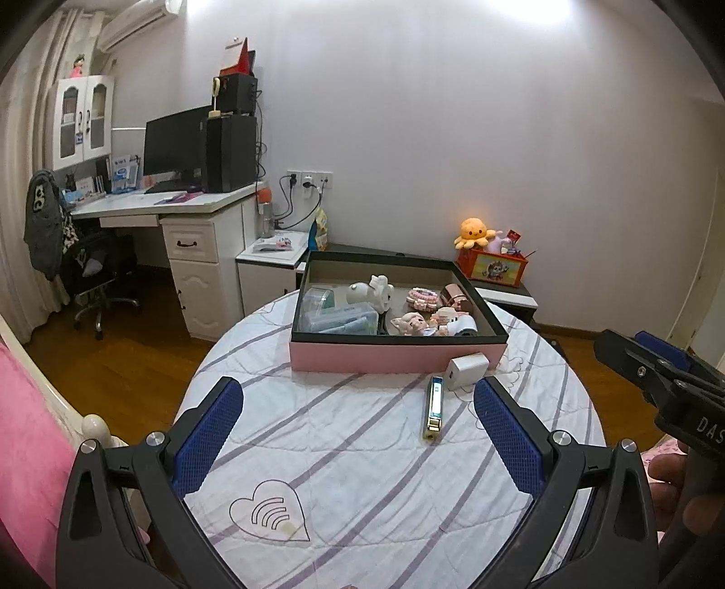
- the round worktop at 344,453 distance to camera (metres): 0.238
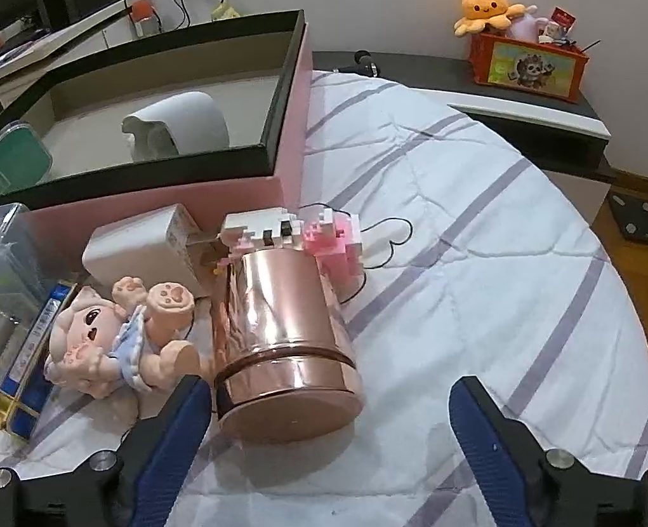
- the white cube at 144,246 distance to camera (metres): 0.140
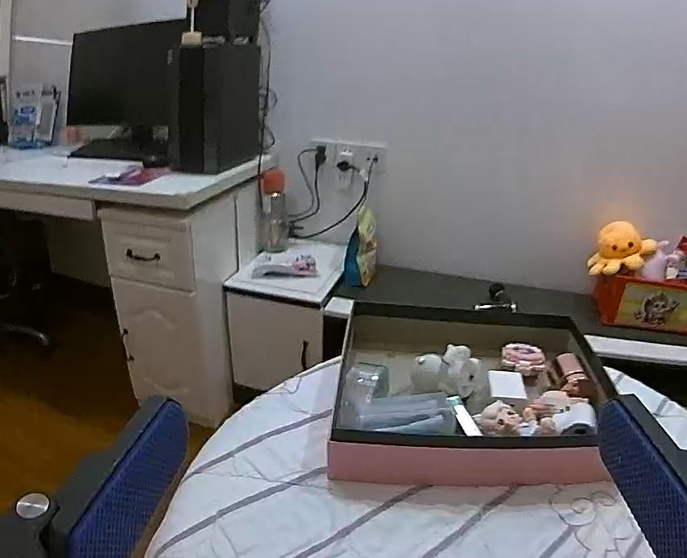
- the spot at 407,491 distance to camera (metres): 0.397
